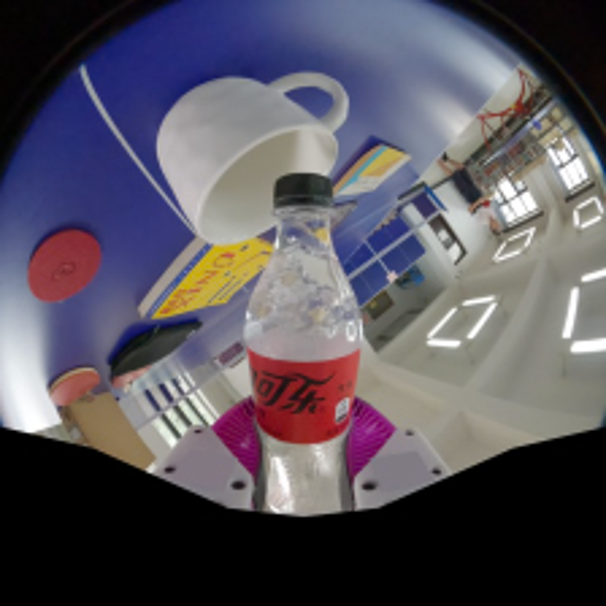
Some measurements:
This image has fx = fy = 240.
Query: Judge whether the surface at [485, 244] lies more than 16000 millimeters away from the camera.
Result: No.
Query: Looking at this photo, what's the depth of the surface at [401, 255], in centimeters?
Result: About 652.9 centimeters.
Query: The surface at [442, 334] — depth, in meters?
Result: About 5.861 meters.
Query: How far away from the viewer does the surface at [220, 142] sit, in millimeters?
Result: About 75 millimeters.
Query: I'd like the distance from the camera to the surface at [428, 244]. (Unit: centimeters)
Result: About 691.6 centimeters.
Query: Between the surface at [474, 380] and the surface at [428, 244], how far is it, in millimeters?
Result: About 5506 millimeters.
